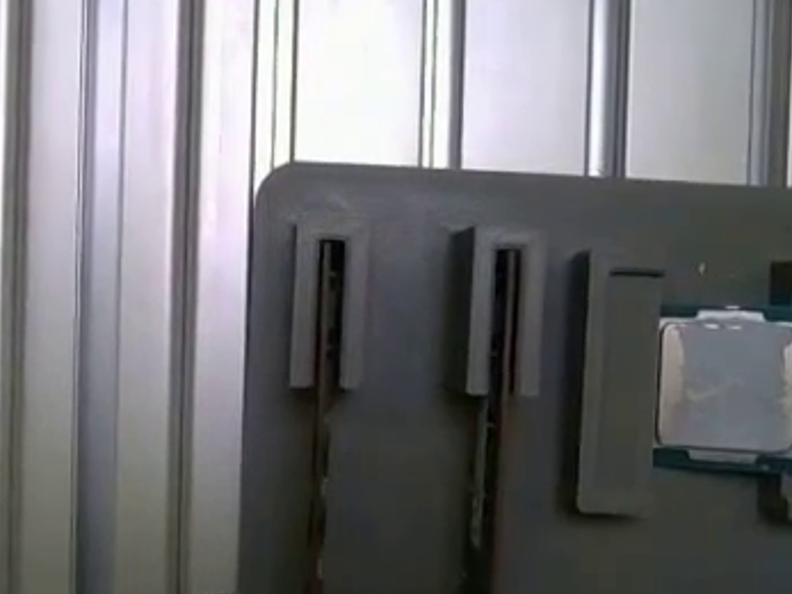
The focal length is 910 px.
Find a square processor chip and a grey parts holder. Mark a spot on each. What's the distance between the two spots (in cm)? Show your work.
Square processor chip: pixel (736, 364), depth ≈ 19.8 cm
Grey parts holder: pixel (487, 325), depth ≈ 18.8 cm
Gap in the image plane ≈ 5.8 cm
Depth gap = 19.8 - 18.8 = 1.0 cm
Distance = √(gap in the image plane² + depth gap²) = √(5.8² + 1.0²) = 5.9 cm
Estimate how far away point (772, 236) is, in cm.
20.5
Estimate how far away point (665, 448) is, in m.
0.20
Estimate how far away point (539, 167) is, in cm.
21.0
